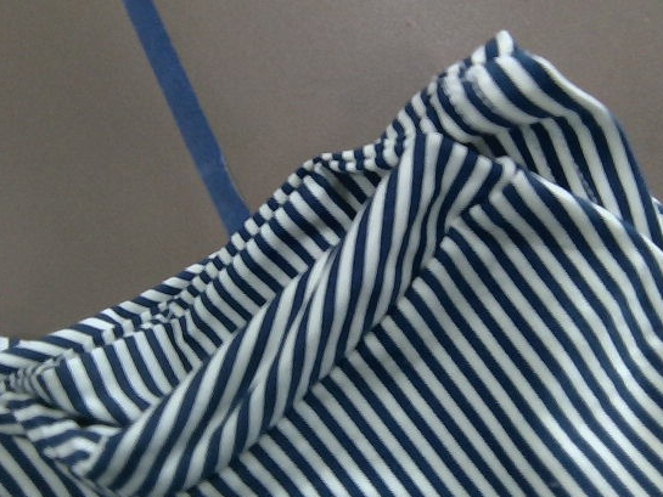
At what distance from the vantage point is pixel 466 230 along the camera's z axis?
151mm

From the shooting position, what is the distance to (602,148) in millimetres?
149

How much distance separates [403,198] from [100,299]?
111 mm

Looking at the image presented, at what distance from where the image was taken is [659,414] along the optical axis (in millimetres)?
148

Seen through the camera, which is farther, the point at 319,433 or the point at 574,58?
the point at 574,58

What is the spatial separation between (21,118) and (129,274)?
0.234 feet

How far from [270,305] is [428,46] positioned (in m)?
0.101

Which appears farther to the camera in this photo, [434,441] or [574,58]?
[574,58]

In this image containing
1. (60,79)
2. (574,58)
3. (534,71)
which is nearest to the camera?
(534,71)

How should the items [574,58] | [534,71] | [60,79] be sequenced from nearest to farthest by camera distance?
[534,71] → [574,58] → [60,79]

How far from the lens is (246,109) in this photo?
0.191 meters

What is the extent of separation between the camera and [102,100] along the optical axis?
198 mm

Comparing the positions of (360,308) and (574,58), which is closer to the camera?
(360,308)

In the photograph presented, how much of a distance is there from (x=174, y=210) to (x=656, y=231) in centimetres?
14.6

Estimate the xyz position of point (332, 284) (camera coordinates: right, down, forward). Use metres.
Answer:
(0.000, 0.009, 0.145)

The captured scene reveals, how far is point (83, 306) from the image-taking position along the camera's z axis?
0.190 metres

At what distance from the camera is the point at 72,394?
15.4 centimetres

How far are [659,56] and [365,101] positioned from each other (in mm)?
93

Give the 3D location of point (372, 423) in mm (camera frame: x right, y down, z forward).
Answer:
(11, 48, 154)

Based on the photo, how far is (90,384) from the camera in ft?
0.509

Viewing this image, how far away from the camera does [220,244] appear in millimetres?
187

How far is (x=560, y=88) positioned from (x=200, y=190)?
0.114 meters

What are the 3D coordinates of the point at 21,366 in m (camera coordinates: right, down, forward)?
(-0.093, 0.035, 0.168)
